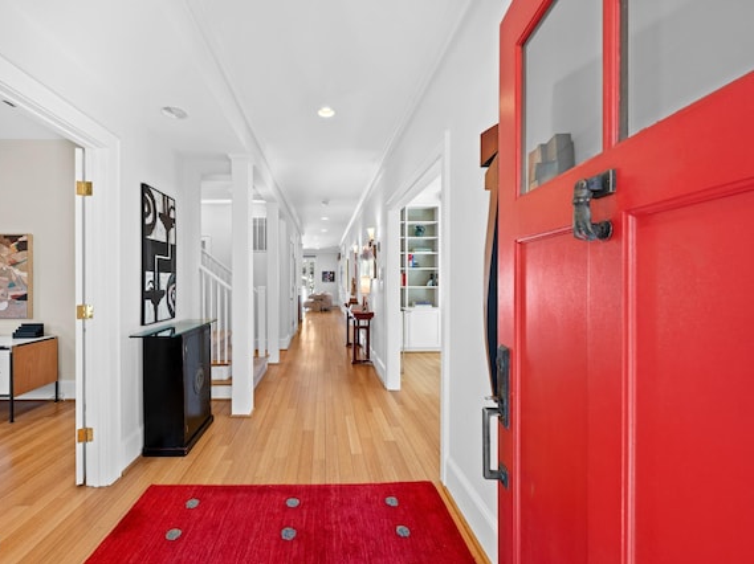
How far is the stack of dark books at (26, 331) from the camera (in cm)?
382.6
